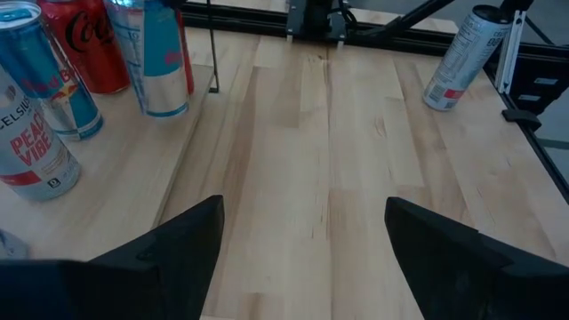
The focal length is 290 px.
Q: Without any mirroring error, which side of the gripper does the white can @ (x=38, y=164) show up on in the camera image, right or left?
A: left
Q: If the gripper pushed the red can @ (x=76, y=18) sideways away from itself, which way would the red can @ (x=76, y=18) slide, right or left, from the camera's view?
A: left
